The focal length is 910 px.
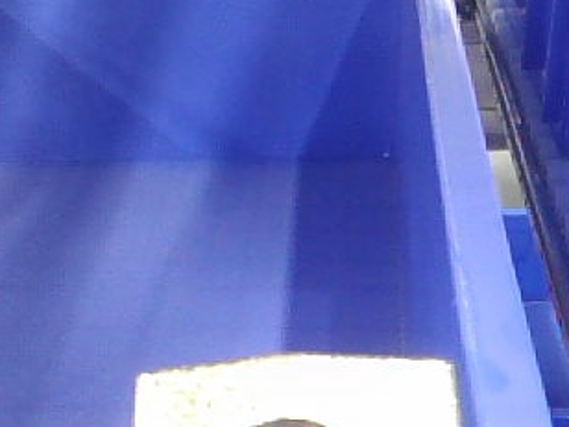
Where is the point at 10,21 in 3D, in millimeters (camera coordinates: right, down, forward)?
(-186, -130, 625)

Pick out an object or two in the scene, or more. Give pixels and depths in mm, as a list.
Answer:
- blue box [497, 252]: 253 mm

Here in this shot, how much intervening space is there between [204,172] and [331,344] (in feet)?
0.50

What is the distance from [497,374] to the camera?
0.21 metres

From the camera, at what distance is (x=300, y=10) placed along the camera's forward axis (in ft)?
2.00

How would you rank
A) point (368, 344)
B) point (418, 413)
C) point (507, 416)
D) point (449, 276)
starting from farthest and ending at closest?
point (368, 344) → point (449, 276) → point (507, 416) → point (418, 413)

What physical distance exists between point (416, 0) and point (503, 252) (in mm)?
293

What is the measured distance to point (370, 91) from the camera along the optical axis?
23.17 inches

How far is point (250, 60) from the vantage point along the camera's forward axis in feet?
2.01

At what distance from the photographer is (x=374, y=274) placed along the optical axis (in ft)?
1.75

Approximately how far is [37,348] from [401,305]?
8.11 inches

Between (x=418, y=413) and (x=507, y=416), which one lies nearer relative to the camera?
(x=418, y=413)

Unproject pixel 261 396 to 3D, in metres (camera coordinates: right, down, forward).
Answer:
(-0.003, 0.022, 0.110)

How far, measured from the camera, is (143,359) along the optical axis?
508 mm

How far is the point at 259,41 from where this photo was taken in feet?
2.00

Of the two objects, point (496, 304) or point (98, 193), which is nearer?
point (496, 304)

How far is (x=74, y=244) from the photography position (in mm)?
572

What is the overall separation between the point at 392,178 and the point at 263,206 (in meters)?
0.09
